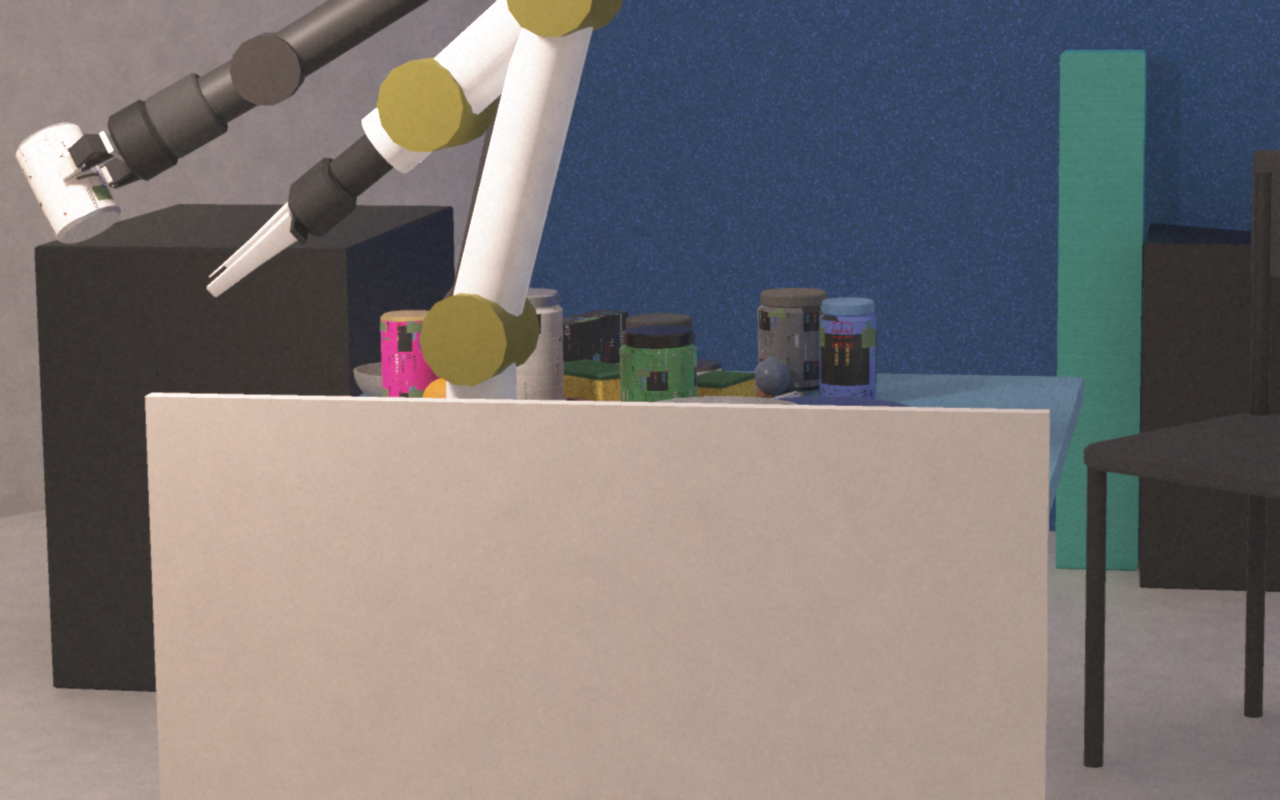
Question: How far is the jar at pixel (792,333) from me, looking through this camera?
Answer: 12.0 ft

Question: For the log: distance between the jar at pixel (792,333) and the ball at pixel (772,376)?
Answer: 0.2 ft

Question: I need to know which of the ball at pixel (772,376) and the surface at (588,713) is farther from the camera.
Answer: The ball at pixel (772,376)

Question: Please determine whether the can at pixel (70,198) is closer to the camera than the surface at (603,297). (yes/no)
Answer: Yes

